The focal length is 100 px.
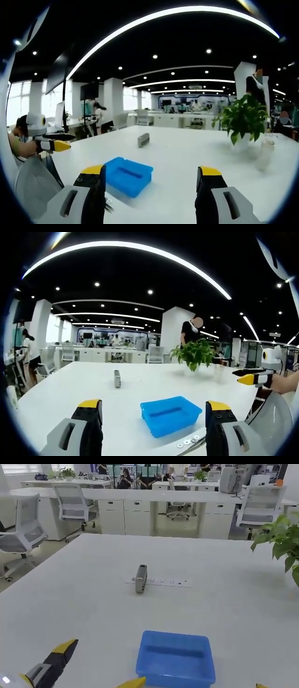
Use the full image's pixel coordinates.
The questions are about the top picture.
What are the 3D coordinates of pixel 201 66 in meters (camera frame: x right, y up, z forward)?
(1.964, 2.067, 3.010)

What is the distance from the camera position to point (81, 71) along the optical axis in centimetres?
303.2

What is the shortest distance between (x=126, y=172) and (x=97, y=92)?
1845mm

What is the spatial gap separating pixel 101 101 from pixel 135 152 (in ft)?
15.331

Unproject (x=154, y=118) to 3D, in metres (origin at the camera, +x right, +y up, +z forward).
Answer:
(0.121, 0.056, 3.079)

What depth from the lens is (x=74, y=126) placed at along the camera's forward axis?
162.3 cm

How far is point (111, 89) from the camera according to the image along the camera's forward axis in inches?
155.51

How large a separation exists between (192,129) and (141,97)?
484.3 cm

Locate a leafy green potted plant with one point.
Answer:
(243, 119)

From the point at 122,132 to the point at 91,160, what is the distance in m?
0.590

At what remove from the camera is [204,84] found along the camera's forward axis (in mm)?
4540

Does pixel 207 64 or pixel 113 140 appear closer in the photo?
pixel 113 140

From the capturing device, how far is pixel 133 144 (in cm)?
68.1

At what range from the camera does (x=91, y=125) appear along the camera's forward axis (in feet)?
7.011

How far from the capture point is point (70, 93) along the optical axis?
10.059 ft

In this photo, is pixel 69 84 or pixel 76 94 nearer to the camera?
pixel 69 84

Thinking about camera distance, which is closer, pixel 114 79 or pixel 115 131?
pixel 115 131

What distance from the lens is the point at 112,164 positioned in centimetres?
34.5
